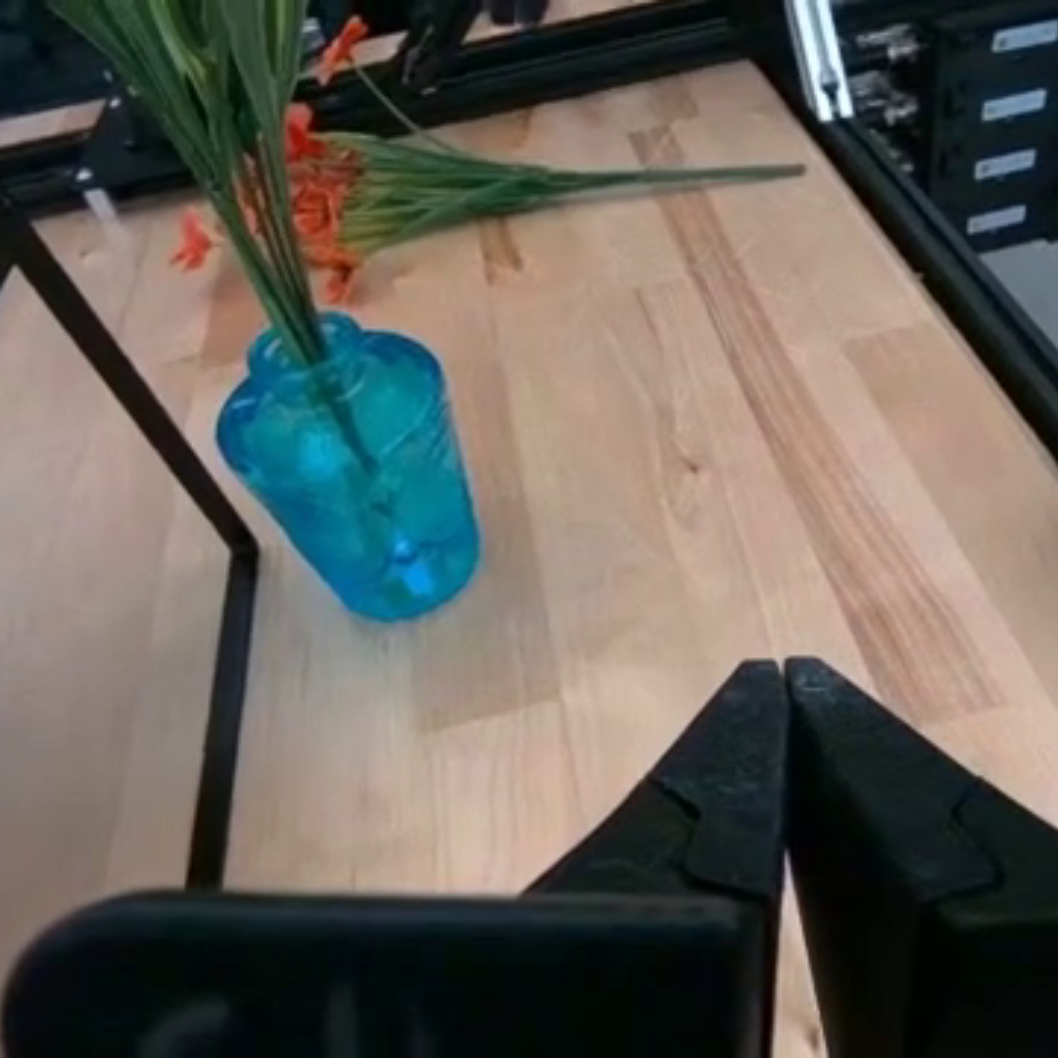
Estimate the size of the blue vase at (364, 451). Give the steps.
Actual span ≈ 10.4 cm
Edges: (270, 333), (466, 579)
Apparent span = √((466 − 270)² + (579 − 333)²) = 315 px
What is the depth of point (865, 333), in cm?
41.1
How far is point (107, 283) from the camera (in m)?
0.522
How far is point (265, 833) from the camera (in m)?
0.286
